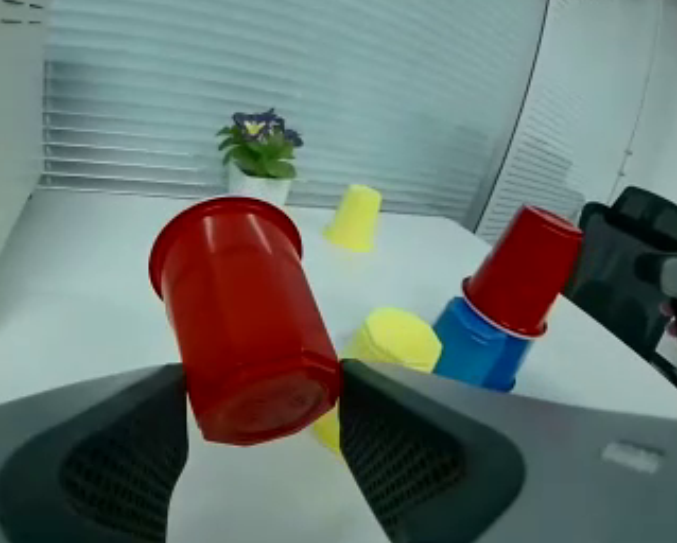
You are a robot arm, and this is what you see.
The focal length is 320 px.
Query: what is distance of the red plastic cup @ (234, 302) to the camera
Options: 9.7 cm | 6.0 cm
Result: 9.7 cm
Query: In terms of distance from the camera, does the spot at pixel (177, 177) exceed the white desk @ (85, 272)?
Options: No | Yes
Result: Yes
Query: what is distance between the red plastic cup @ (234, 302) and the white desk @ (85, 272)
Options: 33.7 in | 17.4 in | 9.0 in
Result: 9.0 in
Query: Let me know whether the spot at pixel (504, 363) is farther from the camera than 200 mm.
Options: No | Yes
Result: Yes
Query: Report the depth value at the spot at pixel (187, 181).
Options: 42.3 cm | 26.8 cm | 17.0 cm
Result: 42.3 cm
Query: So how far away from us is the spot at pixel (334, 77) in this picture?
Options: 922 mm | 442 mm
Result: 442 mm
